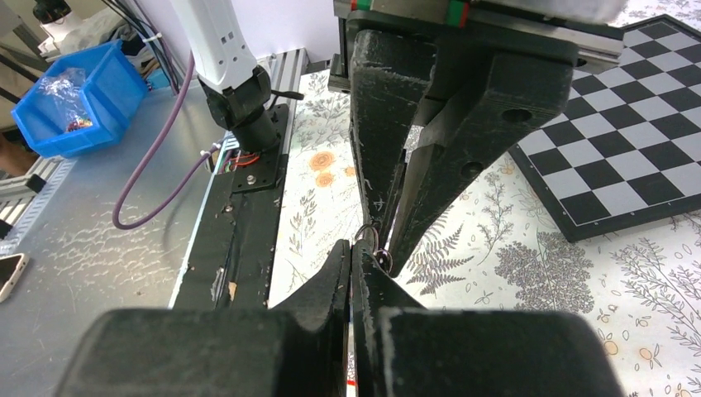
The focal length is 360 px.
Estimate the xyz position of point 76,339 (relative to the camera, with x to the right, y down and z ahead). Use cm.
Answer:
(-34.3, 16.9, 43.7)

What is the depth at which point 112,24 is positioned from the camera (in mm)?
817

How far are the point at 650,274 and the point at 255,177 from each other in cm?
48.6

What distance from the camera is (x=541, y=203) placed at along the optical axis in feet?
1.271

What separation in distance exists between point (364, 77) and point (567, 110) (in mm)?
457

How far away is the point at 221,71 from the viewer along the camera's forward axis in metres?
0.435

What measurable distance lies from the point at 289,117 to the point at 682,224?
54.7 cm

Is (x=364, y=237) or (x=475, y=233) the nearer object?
(x=364, y=237)

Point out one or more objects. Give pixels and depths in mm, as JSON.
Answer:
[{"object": "blue bin", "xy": [74, 99], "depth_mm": 680}]

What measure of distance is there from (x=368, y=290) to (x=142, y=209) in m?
0.582

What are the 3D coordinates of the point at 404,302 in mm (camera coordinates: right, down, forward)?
(12, 23, 82)

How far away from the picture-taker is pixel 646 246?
34.6cm

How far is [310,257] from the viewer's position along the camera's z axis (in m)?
0.432

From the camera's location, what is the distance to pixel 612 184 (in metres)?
0.374

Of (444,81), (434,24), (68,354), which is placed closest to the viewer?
(434,24)

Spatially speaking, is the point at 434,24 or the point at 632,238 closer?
the point at 434,24

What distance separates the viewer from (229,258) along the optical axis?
0.459 m

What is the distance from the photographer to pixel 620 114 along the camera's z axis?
429 millimetres
